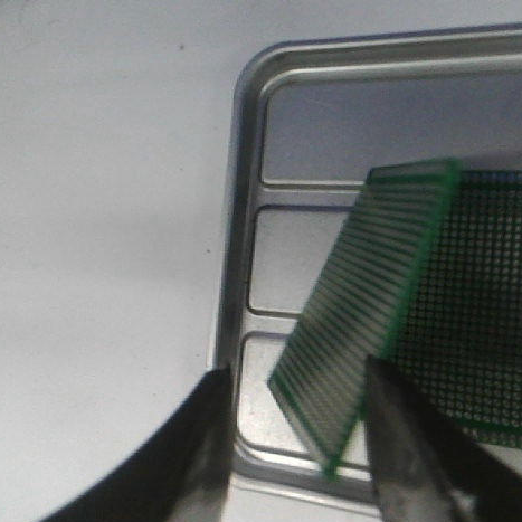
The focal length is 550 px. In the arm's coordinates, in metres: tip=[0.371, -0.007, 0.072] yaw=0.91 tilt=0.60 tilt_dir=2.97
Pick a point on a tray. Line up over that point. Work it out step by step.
Tray: at (521, 97)
Going straight down, the gripper lands at: (332, 396)
Error right in the picture ≈ 0.054 m
Error up in the picture ≈ 0.087 m
Picture right, in the arm's axes = (cos(yaw), sin(yaw)) = (cos(0.91), sin(0.91)) = (0.614, 0.790)
Picture up, in the arm's axes = (-sin(yaw), cos(yaw)) = (-0.790, 0.614)
Move = error right × picture right + error up × picture up = 0.054 × (0.614, 0.790) + 0.087 × (-0.790, 0.614) = (-0.036, 0.096) m
New position = tip + move = (0.371, -0.007) + (-0.036, 0.096) = (0.335, 0.089) m
Distance to move = √((-0.036)² + 0.096²) = 0.103 m
Lined up to begin with (within 0.02 m)? 0.103 ≥ 0.02, so no
